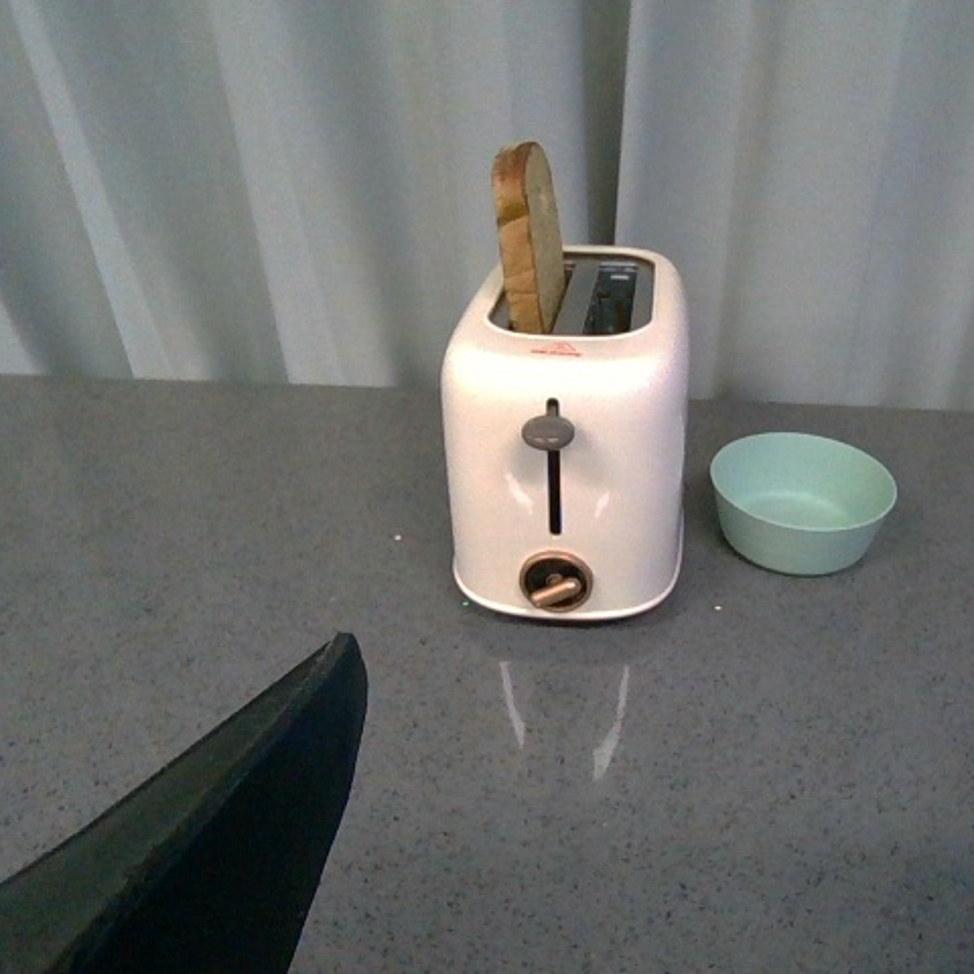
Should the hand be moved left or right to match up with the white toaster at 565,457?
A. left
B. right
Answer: A. left
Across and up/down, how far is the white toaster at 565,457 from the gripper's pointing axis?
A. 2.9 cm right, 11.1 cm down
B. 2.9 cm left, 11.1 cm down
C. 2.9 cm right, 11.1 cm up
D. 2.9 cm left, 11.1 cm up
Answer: B. 2.9 cm left, 11.1 cm down
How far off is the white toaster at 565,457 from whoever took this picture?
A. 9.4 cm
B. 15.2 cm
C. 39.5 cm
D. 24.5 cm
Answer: C. 39.5 cm
